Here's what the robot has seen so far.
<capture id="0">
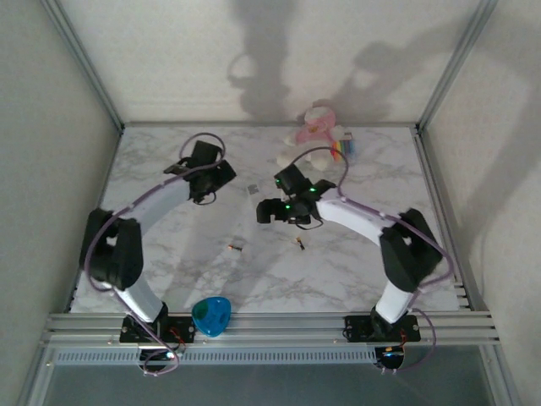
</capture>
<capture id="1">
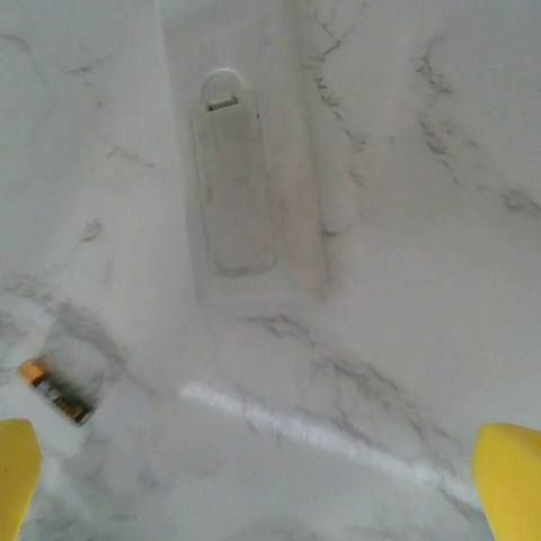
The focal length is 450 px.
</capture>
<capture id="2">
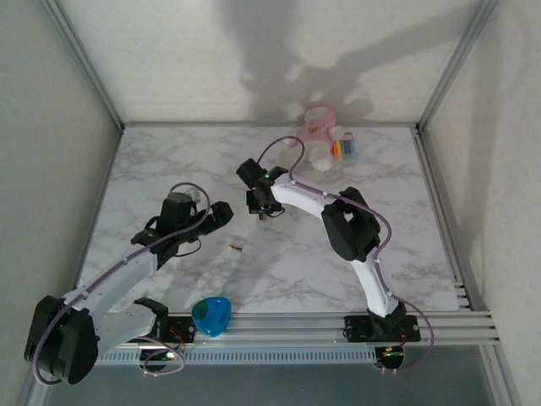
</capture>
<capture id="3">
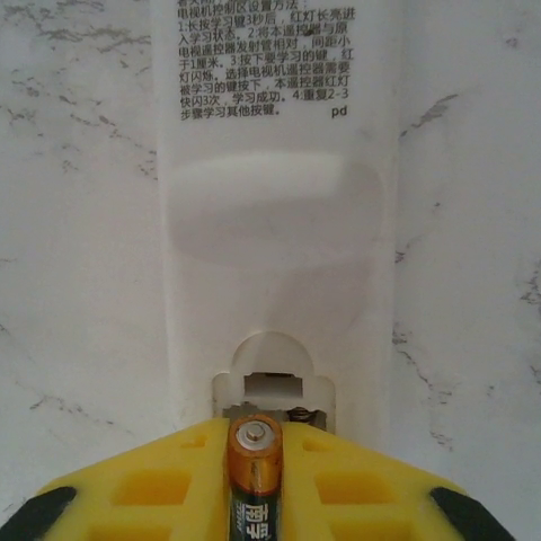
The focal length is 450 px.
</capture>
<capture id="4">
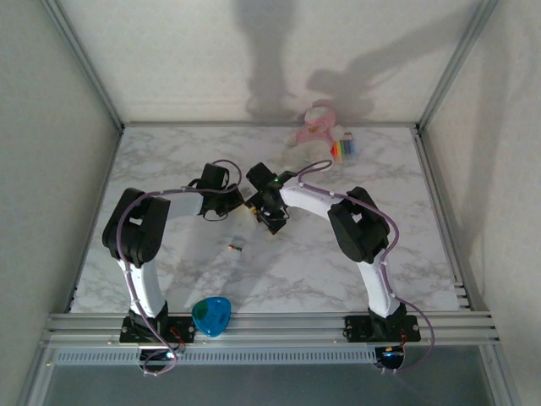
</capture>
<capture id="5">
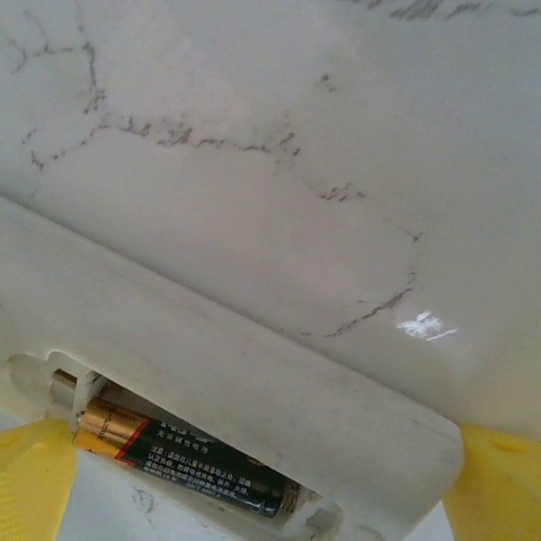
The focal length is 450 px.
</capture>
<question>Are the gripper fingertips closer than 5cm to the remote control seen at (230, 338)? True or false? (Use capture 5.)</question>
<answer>True</answer>
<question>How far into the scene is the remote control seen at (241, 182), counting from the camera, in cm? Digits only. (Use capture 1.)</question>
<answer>15.2</answer>
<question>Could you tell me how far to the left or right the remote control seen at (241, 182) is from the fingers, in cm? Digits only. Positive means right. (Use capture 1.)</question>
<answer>-0.5</answer>
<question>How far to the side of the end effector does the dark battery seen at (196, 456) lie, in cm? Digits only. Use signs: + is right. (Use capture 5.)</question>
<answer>-1.1</answer>
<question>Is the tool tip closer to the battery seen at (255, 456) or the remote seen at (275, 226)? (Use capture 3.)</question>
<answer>battery</answer>
